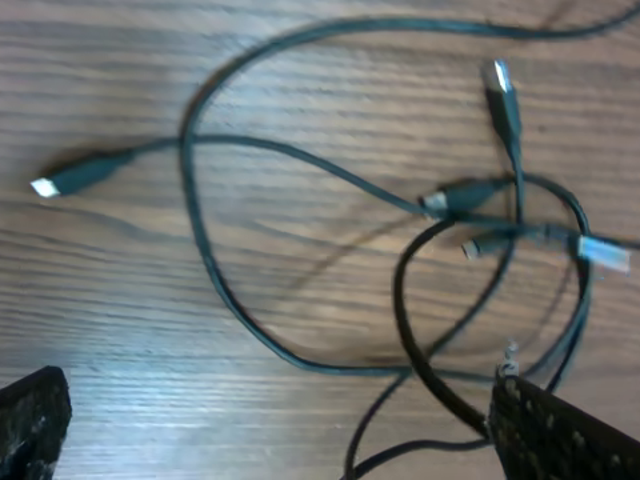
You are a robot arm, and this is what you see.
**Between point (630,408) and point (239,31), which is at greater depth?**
point (630,408)

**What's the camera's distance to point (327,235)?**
around 22.2 cm

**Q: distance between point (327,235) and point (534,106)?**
around 13.4 cm

